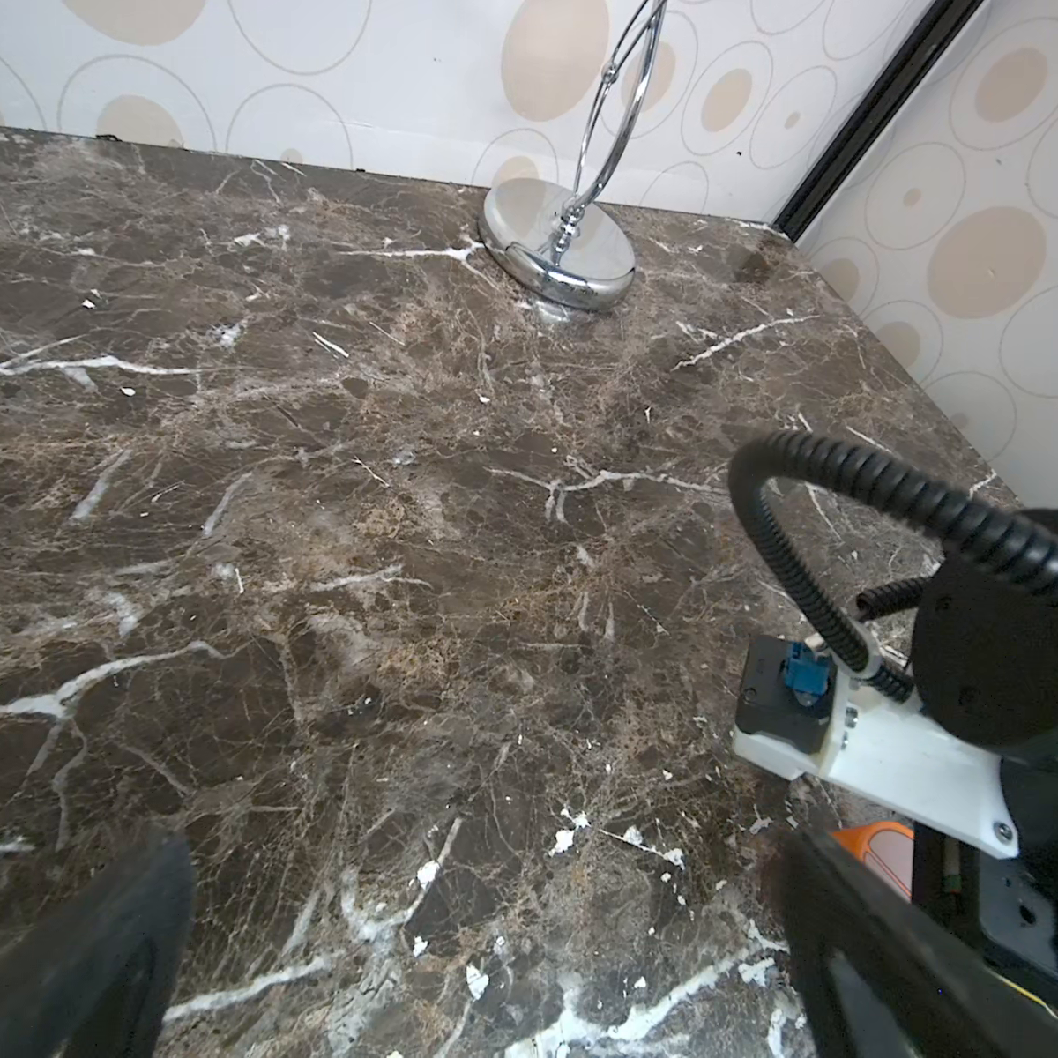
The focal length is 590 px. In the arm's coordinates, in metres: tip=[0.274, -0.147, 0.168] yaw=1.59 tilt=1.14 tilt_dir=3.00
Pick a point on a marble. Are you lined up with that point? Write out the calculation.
Marble: pixel (156, 501)
Going straight down, the gripper lands at: (334, 943)
Gap right in the picture ≈ -0.109 m
Gap up in the picture ≈ 0.163 m
Picture right, in the arm's axes = (cos(yaw), sin(yaw)) = (cos(1.59), sin(1.59)) = (-0.019, 1.000)
Picture up, in the arm's axes = (-sin(yaw), cos(yaw)) = (-1.000, -0.019)
Move = gap right · picture right + gap up · picture up = -0.109 · (-0.019, 1.000) + 0.163 · (-1.000, -0.019) = (-0.161, -0.112) m
New position = tip + move = (0.274, -0.147) + (-0.161, -0.112) = (0.113, -0.259) m
Length of the move = √((-0.161)² + (-0.112)²) = 0.196 m
Lined up (within 0.02 m)? 0.196 ≥ 0.02, so no
